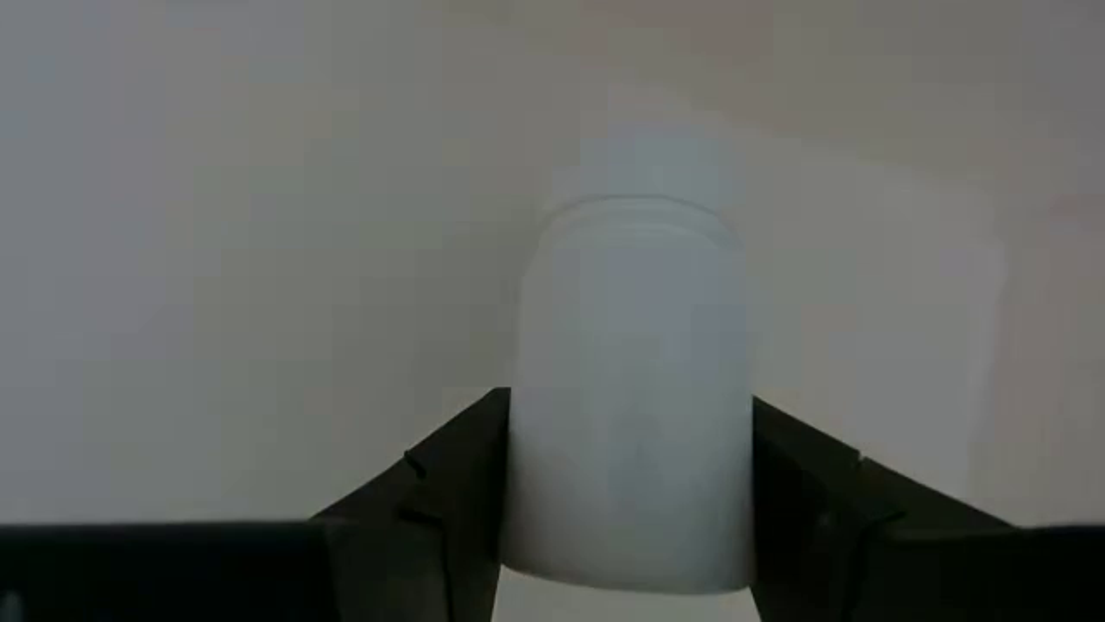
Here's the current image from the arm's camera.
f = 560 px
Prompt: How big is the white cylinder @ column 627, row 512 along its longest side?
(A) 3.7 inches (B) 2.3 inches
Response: (B)

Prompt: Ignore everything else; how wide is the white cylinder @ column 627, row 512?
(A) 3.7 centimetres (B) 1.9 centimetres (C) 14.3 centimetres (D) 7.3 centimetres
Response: (A)

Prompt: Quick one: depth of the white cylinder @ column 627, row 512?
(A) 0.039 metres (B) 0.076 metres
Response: (B)

